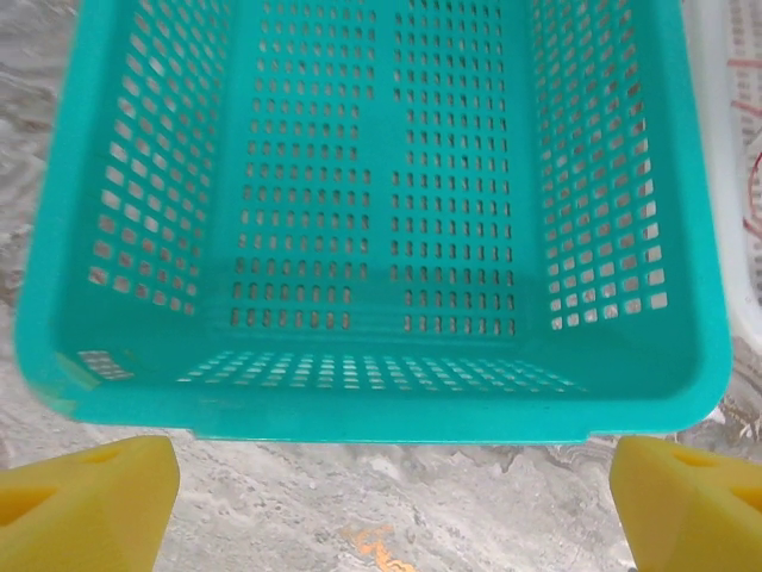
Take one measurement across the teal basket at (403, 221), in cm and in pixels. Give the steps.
True size ≈ 26.1 cm
Edges: (37, 221), (711, 221)
Size in pixels = 711 - 37 = 674 px
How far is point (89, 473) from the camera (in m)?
0.073
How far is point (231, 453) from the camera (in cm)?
25.0
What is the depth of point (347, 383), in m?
0.186
